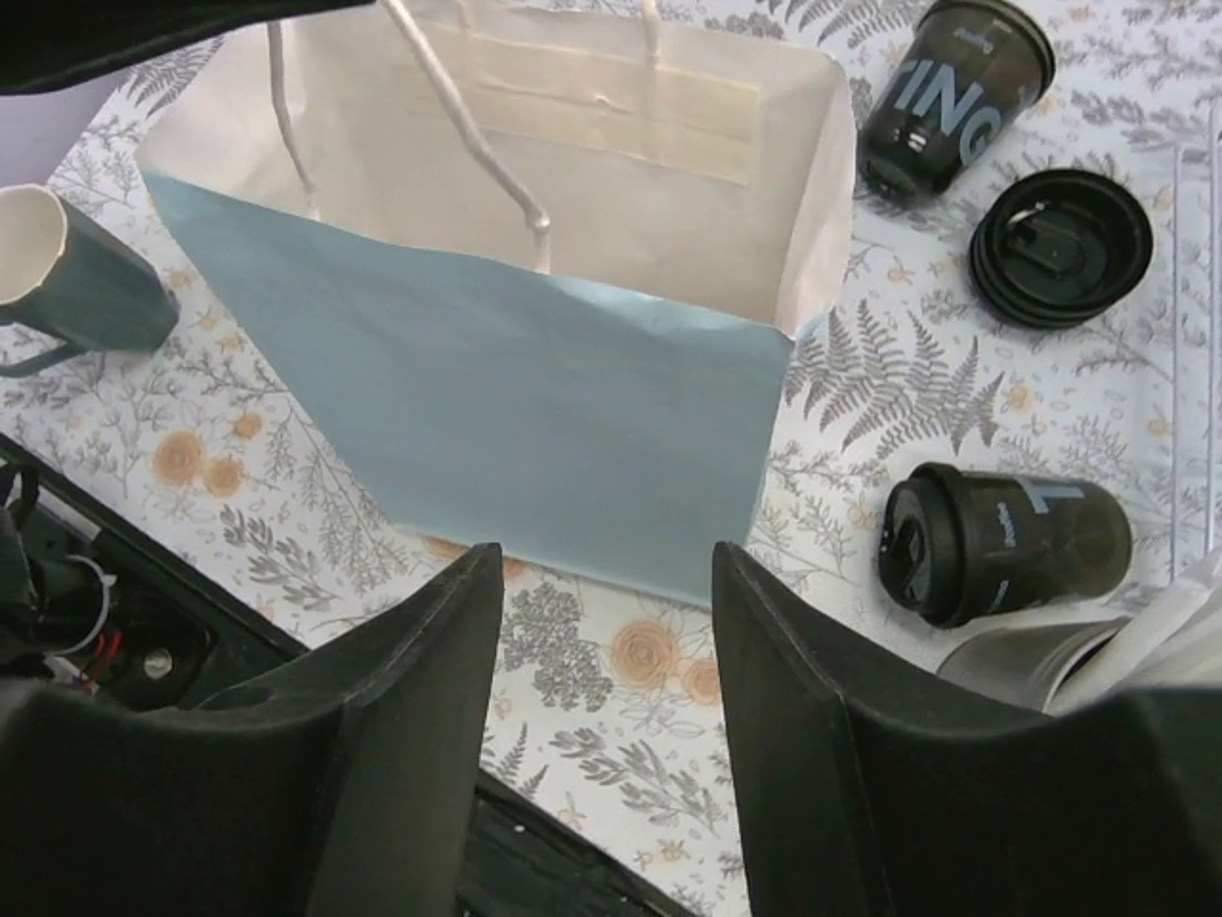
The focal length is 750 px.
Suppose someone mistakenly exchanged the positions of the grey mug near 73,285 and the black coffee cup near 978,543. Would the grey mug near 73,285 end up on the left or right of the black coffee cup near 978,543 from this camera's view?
Right.
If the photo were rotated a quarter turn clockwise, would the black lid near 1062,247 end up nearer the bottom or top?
Bottom.
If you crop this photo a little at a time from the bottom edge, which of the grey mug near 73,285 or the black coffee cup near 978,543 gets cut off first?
The black coffee cup.
